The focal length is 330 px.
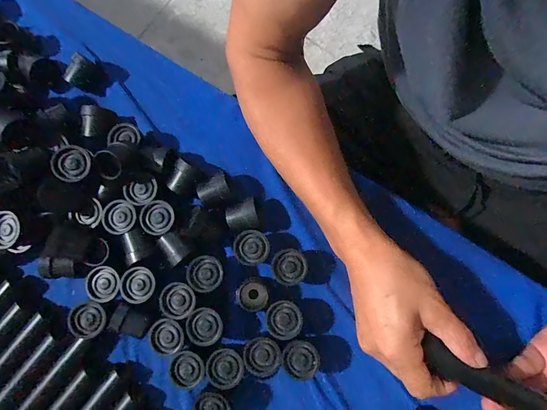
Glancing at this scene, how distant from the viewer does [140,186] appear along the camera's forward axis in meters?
0.340

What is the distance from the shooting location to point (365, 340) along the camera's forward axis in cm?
27.6

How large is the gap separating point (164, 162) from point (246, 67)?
128mm

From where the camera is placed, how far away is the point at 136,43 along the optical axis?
0.397 meters

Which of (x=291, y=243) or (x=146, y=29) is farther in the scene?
(x=146, y=29)

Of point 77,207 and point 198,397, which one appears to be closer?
point 198,397

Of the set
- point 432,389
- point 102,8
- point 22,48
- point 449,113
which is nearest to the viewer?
point 432,389

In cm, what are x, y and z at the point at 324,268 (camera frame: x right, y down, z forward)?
(5.5, 6.7, 34.8)

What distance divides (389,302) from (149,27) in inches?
47.20

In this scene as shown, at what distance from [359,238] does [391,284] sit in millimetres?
45

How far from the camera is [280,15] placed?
0.853 ft

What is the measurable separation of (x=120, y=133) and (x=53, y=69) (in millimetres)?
132

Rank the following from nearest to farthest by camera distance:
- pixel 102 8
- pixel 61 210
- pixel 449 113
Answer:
pixel 449 113, pixel 61 210, pixel 102 8

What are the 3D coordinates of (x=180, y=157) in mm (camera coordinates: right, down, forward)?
(-98, -50, 345)

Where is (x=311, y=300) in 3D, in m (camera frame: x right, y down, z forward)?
(0.040, 0.101, 0.346)

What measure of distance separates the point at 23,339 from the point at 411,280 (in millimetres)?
377

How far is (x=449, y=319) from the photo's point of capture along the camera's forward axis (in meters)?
0.261

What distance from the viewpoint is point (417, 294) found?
263mm

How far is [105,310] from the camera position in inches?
12.75

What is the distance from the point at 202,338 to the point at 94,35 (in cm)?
36.9

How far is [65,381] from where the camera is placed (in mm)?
325

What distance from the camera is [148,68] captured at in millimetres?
397

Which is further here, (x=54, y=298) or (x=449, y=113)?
(x=54, y=298)
